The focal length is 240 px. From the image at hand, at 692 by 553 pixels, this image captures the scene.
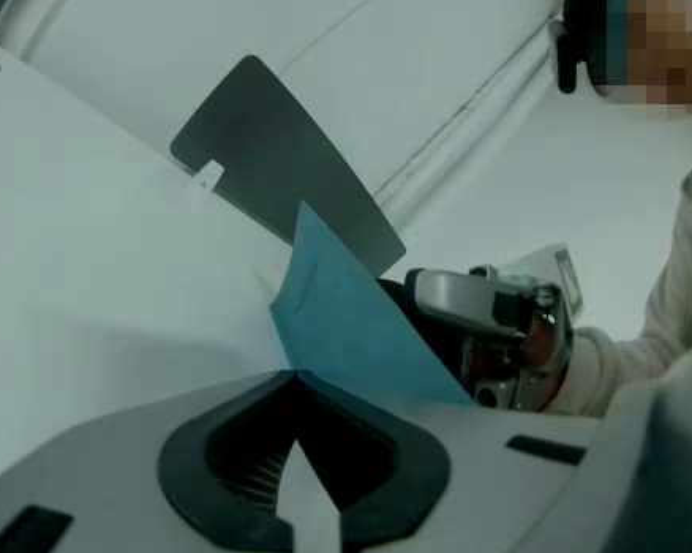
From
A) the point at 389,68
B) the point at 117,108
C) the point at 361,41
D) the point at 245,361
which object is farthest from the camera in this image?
the point at 389,68

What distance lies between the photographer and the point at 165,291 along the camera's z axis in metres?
0.171

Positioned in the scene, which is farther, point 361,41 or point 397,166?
point 397,166

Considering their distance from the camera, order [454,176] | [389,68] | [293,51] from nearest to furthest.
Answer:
[293,51] < [389,68] < [454,176]

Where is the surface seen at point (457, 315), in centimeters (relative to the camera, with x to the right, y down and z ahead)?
(6.2, 2.1, 13.1)

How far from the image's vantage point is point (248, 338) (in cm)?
23.5

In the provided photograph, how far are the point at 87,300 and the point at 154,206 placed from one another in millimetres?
182

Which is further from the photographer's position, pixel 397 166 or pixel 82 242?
pixel 397 166

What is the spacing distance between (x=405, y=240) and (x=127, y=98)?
0.992 meters

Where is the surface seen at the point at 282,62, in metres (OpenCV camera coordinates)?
(-0.121, -0.487, 0.409)

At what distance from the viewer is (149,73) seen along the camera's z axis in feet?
0.888

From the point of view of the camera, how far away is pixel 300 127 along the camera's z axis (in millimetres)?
431

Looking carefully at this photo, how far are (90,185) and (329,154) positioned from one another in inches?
18.30

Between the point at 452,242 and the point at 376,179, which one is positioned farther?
the point at 452,242

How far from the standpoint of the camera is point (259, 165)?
43.9cm

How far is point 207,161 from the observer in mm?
376

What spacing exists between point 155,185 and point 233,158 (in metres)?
0.183

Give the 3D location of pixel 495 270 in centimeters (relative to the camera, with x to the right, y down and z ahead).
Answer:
(14.1, -0.4, 21.6)

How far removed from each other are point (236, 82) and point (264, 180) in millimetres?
208

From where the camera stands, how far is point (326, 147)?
49.2cm

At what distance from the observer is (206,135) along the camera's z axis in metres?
0.342

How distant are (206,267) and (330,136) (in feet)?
1.771

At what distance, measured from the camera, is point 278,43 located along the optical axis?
1.229 ft
